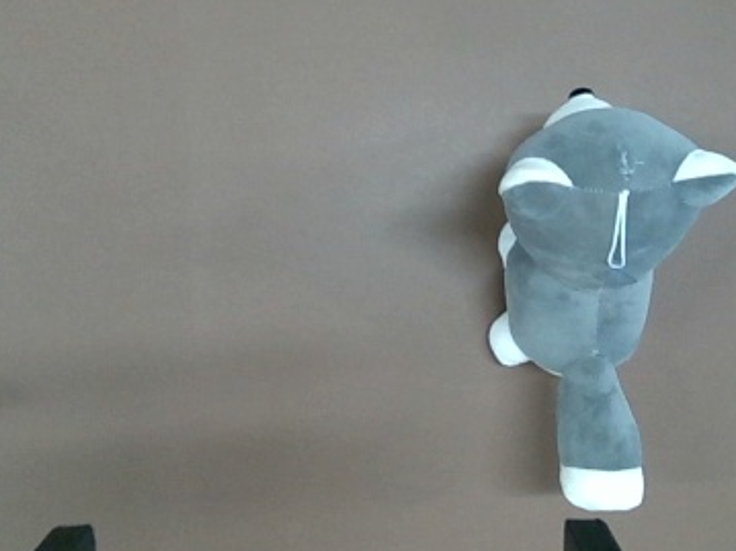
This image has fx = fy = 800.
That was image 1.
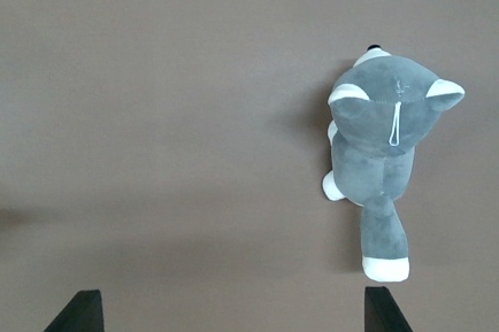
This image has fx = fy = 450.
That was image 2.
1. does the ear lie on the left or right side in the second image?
right
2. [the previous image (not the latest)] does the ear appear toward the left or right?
right
